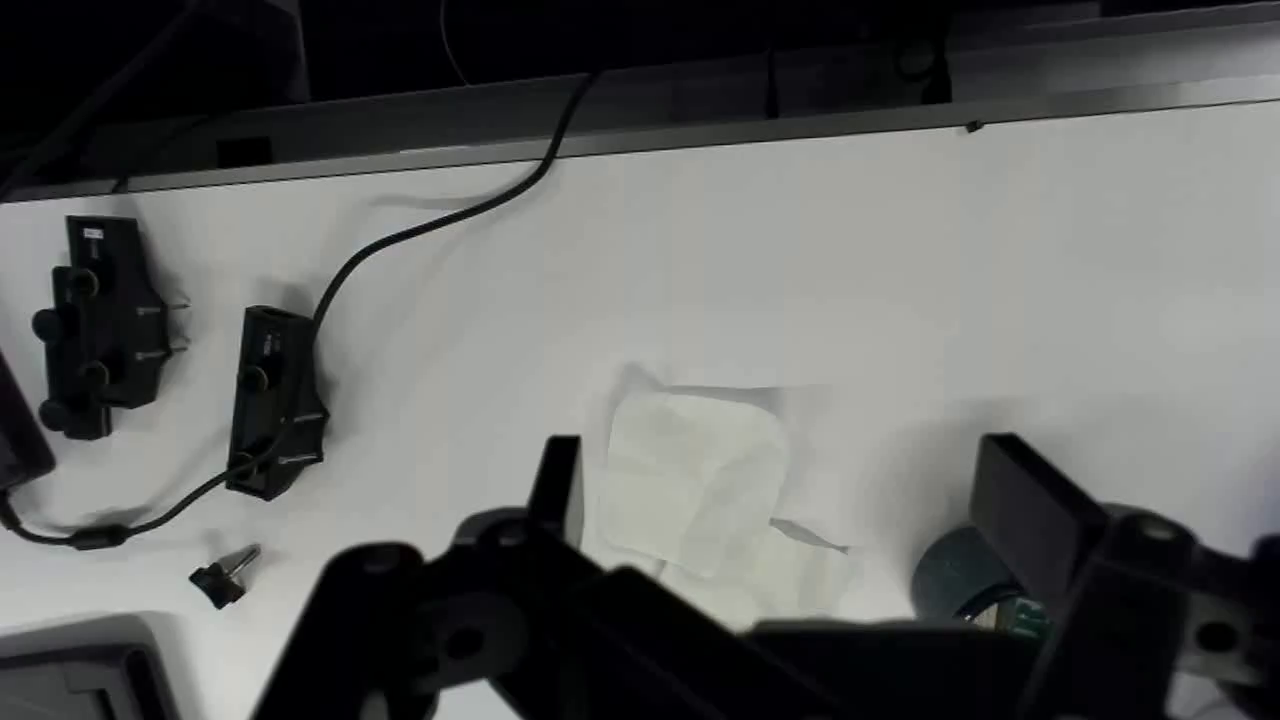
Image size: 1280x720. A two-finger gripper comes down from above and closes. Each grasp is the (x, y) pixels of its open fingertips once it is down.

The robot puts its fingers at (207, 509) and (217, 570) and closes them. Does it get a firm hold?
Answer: No

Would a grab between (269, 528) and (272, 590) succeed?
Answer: No

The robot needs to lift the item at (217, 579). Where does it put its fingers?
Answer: [[203, 549], [245, 610]]

